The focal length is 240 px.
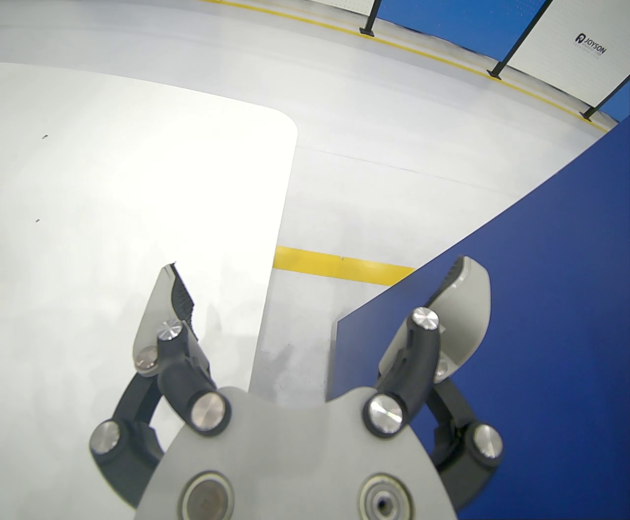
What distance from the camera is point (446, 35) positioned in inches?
83.44

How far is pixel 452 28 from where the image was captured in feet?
6.728

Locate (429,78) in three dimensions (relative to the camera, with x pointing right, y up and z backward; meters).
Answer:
(1.077, 1.495, -1.972)

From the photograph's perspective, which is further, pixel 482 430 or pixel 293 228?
pixel 293 228

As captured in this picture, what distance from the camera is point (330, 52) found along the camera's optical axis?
1827 millimetres

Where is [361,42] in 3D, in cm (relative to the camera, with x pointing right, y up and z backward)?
(49.9, 187.0, -204.2)

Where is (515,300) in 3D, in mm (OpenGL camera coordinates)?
(186, -45, -199)

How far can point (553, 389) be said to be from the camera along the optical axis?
14.7 cm

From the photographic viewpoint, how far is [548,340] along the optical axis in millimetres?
161

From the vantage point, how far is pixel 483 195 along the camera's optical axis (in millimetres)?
1365

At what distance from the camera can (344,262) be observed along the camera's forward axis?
0.998 meters

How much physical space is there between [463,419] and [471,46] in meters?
3.357

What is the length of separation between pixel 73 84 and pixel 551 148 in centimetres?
298.7

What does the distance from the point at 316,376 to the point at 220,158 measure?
750 millimetres

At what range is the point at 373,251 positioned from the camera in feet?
3.409

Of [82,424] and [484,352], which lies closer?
[82,424]

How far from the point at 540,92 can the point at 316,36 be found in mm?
2638

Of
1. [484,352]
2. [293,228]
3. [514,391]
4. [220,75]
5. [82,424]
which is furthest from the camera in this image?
[220,75]

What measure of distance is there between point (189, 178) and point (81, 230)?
11.4cm

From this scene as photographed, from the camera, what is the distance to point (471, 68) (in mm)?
2318

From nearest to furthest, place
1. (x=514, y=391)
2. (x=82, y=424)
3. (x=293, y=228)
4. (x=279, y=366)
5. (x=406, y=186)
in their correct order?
(x=82, y=424)
(x=514, y=391)
(x=279, y=366)
(x=293, y=228)
(x=406, y=186)

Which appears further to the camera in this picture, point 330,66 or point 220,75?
point 330,66

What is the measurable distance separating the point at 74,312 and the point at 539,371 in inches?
14.35
